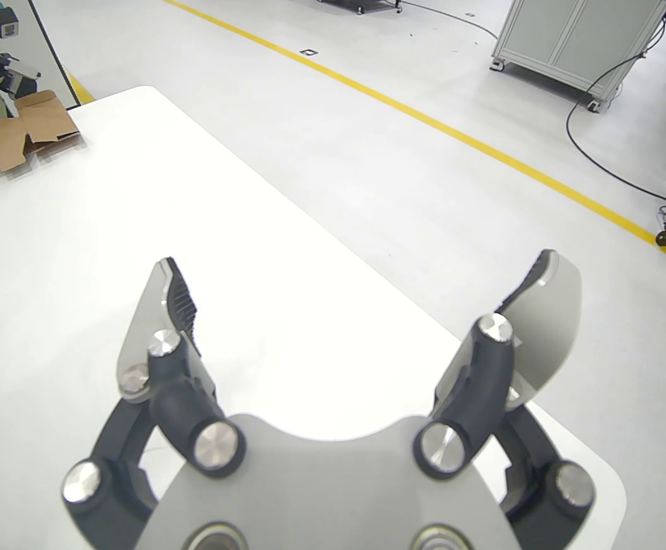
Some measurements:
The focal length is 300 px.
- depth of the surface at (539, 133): 177.3 cm.
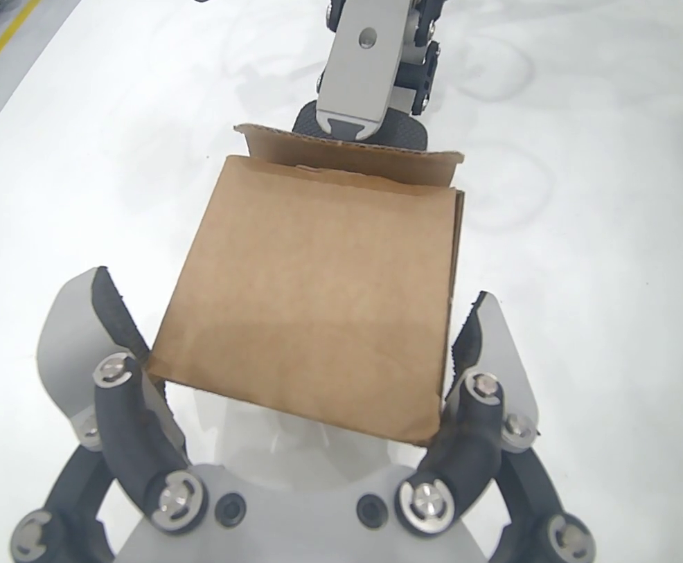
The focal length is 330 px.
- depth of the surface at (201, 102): 23.5 cm.
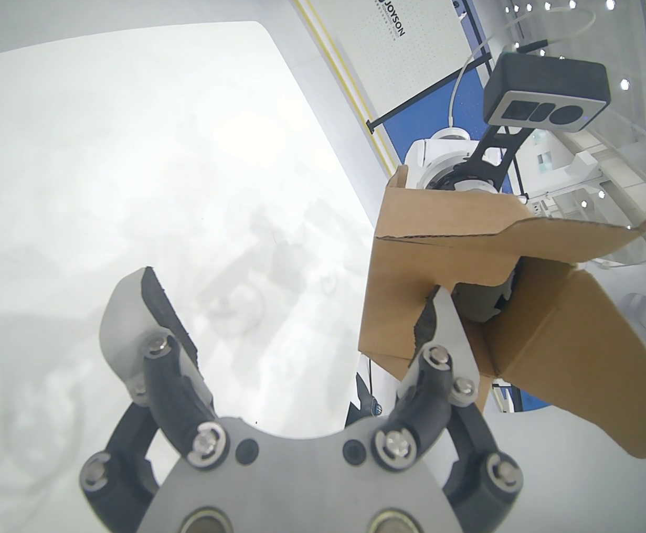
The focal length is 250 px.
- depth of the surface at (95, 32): 75.2 cm.
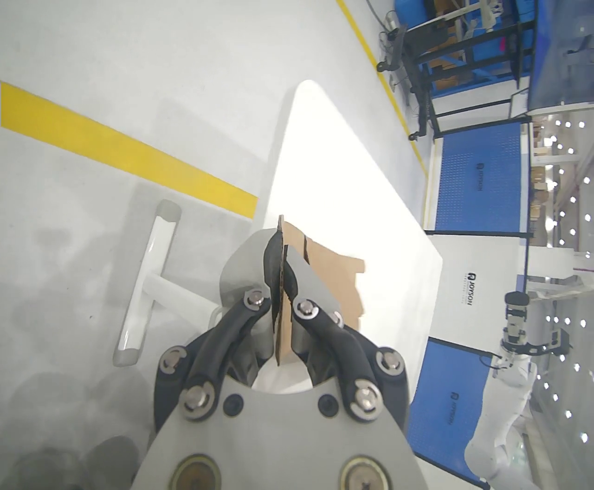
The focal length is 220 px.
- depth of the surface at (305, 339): 8.5 cm.
